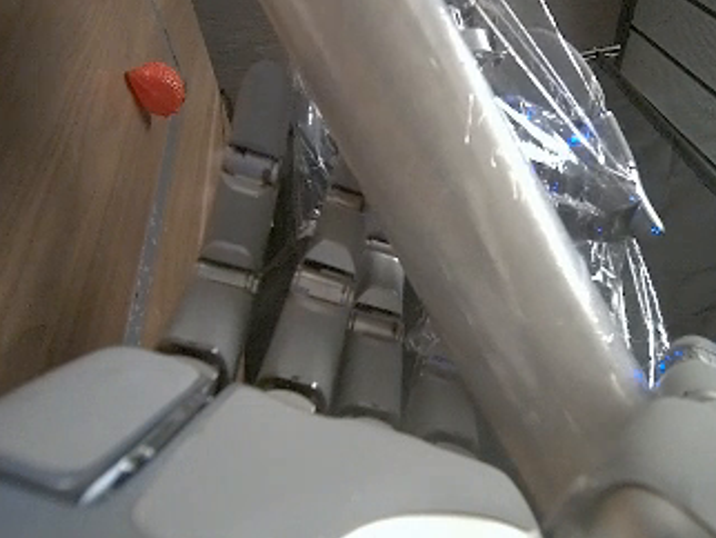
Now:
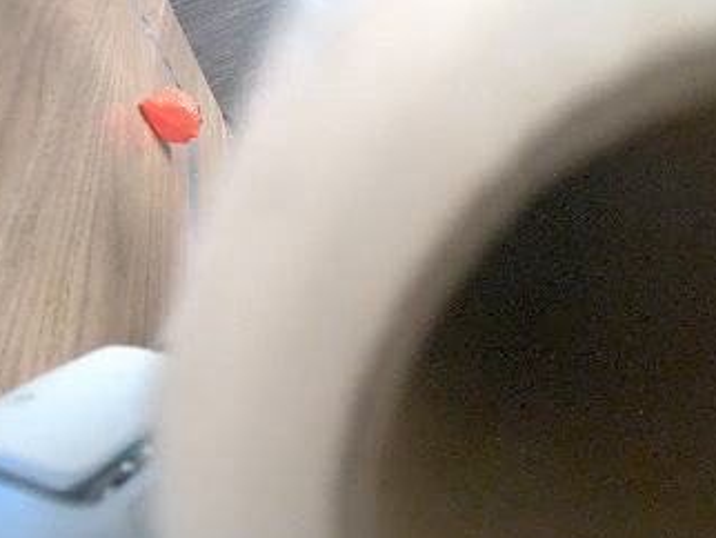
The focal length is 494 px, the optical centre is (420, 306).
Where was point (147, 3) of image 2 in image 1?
out of view
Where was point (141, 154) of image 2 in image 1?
[117, 122]
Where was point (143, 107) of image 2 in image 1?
[129, 76]
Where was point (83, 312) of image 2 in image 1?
[22, 267]
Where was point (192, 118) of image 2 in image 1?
[175, 96]
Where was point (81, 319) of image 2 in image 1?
[18, 272]
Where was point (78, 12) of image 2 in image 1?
out of view
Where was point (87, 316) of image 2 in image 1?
[26, 271]
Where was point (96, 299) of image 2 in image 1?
[39, 255]
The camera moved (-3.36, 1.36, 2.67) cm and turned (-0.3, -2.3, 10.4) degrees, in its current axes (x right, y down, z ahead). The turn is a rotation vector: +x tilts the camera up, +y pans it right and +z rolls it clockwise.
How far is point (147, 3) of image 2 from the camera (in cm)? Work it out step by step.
Match in image 1: out of view, so can't triangulate
Estimated depth ≈ 56.6 cm
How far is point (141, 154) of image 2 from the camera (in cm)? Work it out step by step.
Match in image 1: (117, 122)
Lens distortion: small, but non-square pixels can throw off triangulation
Estimated depth ≈ 38.1 cm
